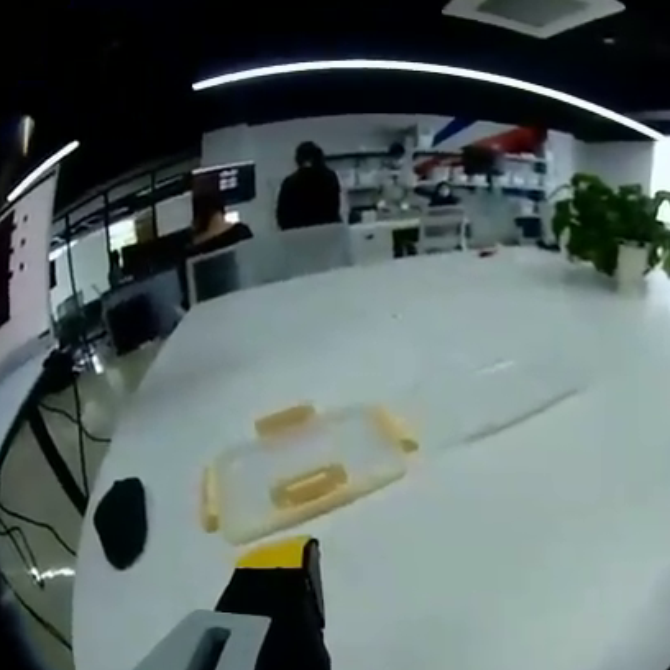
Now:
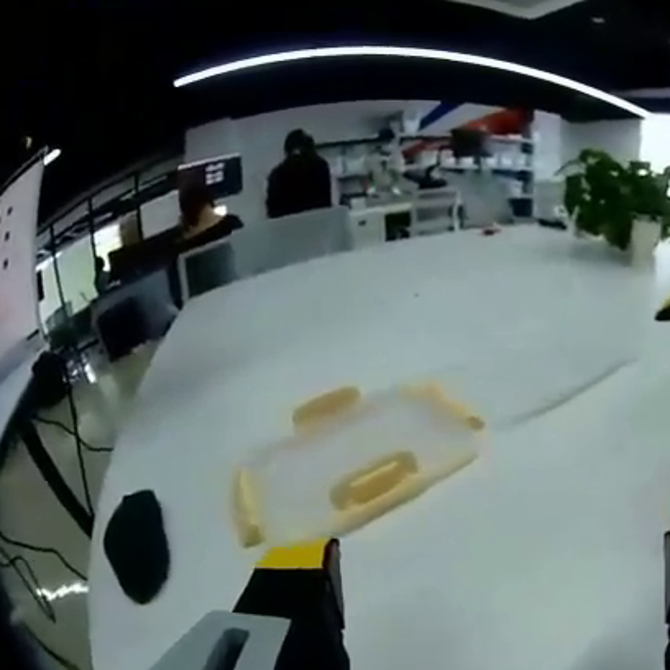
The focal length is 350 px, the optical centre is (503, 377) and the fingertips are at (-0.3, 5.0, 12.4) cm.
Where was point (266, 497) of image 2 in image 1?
[227, 492]
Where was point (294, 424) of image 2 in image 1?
[258, 432]
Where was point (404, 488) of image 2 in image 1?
[339, 495]
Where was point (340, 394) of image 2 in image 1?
[298, 410]
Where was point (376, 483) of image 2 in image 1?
[308, 489]
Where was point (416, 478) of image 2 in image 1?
[346, 488]
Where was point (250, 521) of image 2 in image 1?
[210, 510]
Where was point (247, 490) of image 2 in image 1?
[212, 484]
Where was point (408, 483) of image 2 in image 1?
[340, 491]
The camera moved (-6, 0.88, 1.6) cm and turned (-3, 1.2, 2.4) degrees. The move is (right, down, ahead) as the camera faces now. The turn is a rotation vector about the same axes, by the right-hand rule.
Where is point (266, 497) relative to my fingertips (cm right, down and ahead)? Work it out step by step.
In image 1: (227, 492)
Lens distortion: too large to triangulate
Depth ≈ 19.8 cm
Right of the camera ≈ -17.0 cm
Down from the camera ≈ 8.6 cm
From the fingertips = (right, down, depth) − fingertips = (-17.0, 8.6, 19.8) − (-0.3, 5.0, 12.4) = (-16.7, 3.6, 7.4) cm
Between the fingers? no
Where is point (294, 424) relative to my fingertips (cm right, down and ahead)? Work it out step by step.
In image 1: (258, 432)
Lens distortion: too large to triangulate
Depth ≈ 23.6 cm
Right of the camera ≈ -16.3 cm
Down from the camera ≈ 3.7 cm
From the fingertips = (right, down, depth) − fingertips = (-16.3, 3.7, 23.6) − (-0.3, 5.0, 12.4) = (-16.0, -1.3, 11.2) cm
Between the fingers? no
